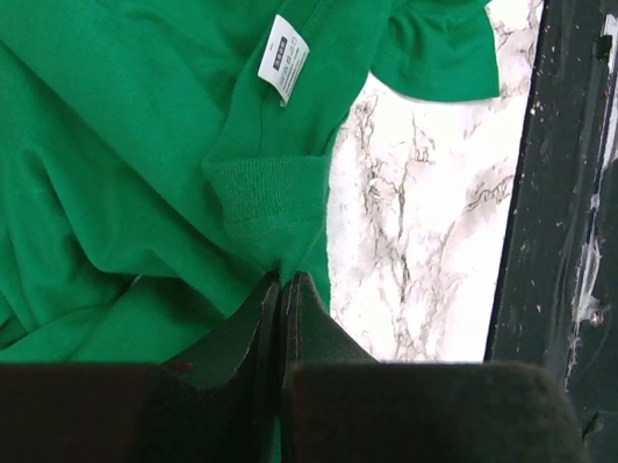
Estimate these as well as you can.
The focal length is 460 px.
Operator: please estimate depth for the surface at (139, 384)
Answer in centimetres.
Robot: 3 centimetres.
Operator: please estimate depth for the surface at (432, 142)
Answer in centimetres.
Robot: 29 centimetres.
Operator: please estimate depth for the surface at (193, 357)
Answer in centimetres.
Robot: 8 centimetres.
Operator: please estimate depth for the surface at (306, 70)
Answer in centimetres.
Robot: 22 centimetres.
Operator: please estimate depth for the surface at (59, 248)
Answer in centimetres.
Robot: 22 centimetres.
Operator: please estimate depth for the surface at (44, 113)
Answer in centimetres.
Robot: 21 centimetres.
